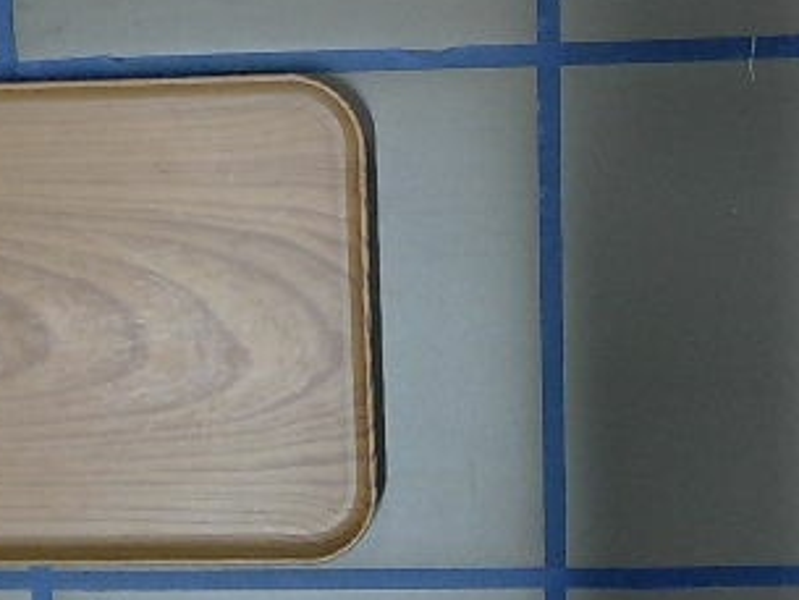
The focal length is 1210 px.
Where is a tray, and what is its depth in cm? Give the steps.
Location: (27, 323)
Edge pixels: (27, 84), (41, 558)
Size in pixels = √((41 - 27)² + (558 - 84)²) = 474 px
True size ≈ 22.2 cm
Depth = focal length × true size / size in pixels = 1210 × 22.2 / 474 = 56.7 cm
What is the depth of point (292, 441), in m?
0.555
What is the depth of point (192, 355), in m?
0.553
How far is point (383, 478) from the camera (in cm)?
55.6
